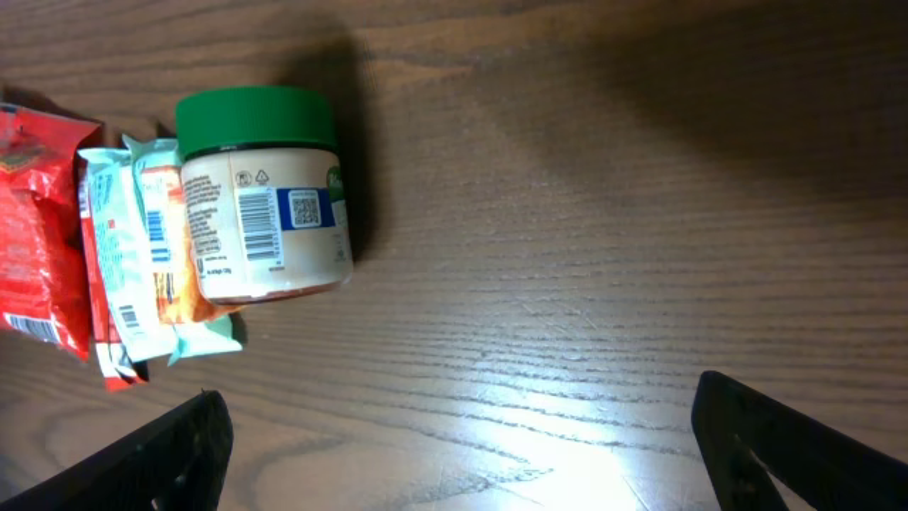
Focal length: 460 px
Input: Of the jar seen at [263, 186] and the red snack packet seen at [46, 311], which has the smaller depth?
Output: the jar
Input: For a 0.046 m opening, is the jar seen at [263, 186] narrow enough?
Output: no
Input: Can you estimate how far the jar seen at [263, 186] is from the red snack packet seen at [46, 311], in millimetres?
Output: around 226 mm
